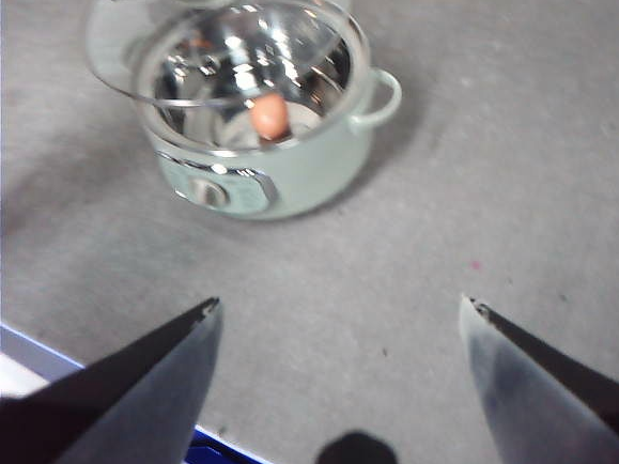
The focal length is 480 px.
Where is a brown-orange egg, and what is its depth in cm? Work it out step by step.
Position in the image: (271, 116)
Endpoints: (250, 121), (288, 114)
Size in the image = √((288 - 250)² + (121 - 114)²) = 39 px
Real size ≈ 4.1 cm
Depth = focal length × real size / size in the image = 480 × 4.1 / 39 = 50.5 cm
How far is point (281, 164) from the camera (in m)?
0.440
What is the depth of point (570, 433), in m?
0.084
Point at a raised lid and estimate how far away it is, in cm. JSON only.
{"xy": [203, 36], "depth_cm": 52.0}
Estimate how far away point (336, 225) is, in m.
0.534
